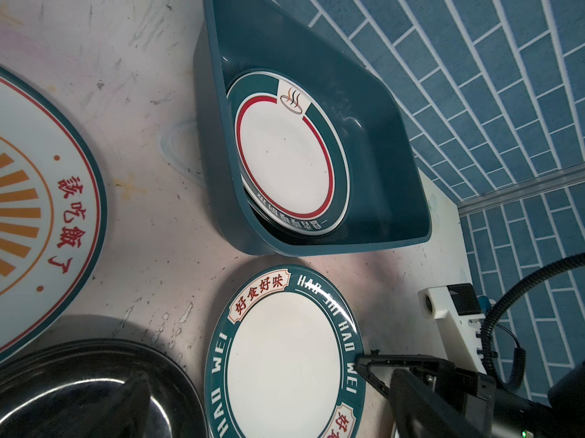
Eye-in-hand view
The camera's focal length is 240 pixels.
From the wrist cam's viewpoint, getting the tool on the sunburst plate seen at column 3, row 190 means going up.
The fingertips would come level with the sunburst plate seen at column 3, row 190 after a forward move of 4 inches.
To bring the tool in line with the sunburst plate seen at column 3, row 190, nudge it left.
